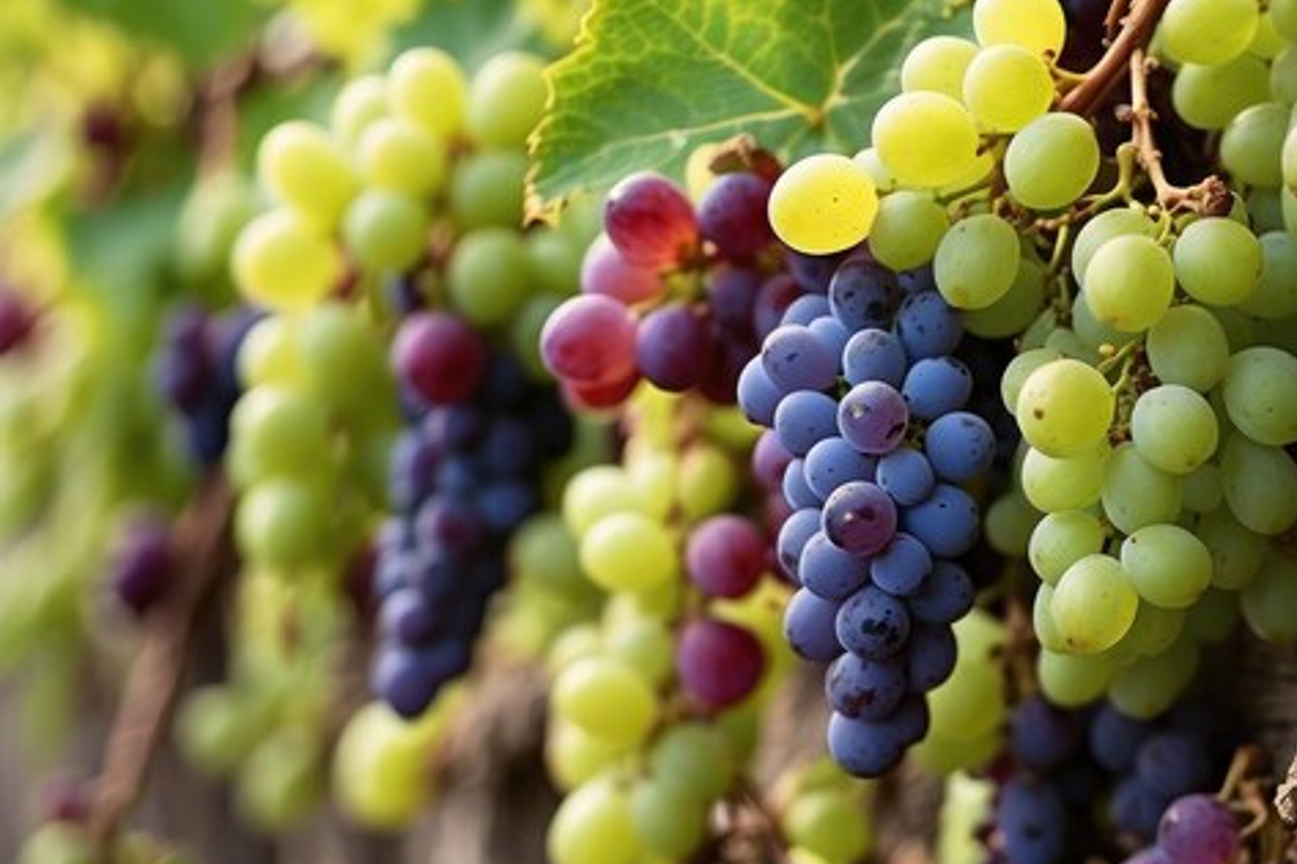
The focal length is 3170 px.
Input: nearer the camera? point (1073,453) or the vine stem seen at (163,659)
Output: Point (1073,453) is in front.
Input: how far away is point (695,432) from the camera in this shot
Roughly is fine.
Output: Around 31 in.
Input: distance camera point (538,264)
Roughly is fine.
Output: The depth is 32 in.
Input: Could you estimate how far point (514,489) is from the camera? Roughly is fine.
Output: Roughly 33 in.
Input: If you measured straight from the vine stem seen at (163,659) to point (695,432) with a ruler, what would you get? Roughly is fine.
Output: The distance is about 13 in.
